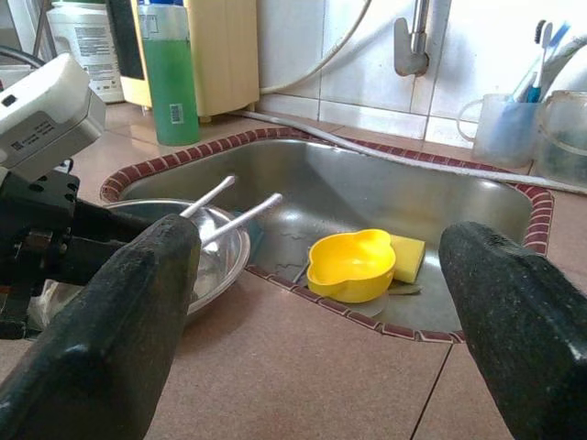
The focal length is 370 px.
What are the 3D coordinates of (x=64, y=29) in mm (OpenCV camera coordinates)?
(-437, -354, 703)

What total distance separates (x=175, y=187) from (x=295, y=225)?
216 millimetres

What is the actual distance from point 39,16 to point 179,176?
670 millimetres

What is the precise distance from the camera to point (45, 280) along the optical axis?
172 mm

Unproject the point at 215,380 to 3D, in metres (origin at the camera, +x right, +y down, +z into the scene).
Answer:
(-0.038, 0.083, 0.182)

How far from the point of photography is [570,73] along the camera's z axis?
0.44m

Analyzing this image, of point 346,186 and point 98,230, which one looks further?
point 346,186

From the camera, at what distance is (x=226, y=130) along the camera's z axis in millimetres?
595

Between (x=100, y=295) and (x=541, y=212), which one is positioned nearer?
(x=100, y=295)

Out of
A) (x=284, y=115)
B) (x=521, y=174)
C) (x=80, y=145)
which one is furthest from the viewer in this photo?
(x=284, y=115)

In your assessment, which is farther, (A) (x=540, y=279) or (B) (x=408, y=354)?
(B) (x=408, y=354)

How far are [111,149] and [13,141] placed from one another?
15.86 inches

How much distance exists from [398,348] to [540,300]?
0.498 ft

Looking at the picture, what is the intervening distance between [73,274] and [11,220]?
3.6 centimetres

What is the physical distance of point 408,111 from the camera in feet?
1.87

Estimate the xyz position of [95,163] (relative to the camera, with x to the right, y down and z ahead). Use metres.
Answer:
(-0.245, -0.063, 0.455)

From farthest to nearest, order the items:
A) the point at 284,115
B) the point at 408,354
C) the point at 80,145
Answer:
1. the point at 284,115
2. the point at 408,354
3. the point at 80,145

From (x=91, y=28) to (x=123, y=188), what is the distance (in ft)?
1.57

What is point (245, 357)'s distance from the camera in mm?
196

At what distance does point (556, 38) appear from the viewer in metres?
0.38

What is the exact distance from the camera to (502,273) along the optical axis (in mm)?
71

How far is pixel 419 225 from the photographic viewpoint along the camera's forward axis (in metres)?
0.52

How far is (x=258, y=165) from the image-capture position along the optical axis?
1.953ft
